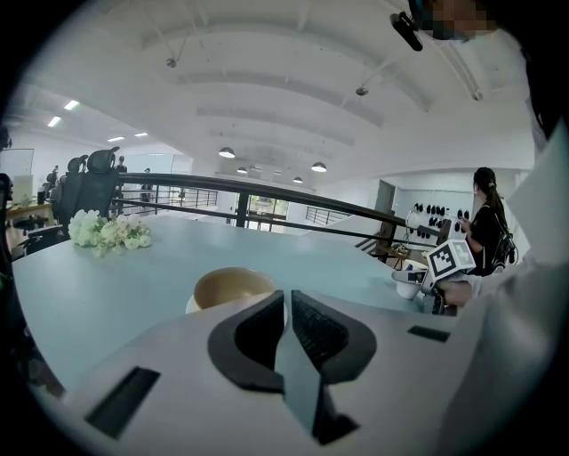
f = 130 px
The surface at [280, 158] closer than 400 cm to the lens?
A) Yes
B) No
B
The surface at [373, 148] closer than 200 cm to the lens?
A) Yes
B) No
B
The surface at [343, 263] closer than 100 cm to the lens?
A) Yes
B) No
A
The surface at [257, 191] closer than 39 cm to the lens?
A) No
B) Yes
A
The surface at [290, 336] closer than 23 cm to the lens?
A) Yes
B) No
A
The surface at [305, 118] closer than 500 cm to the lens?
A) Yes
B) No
A
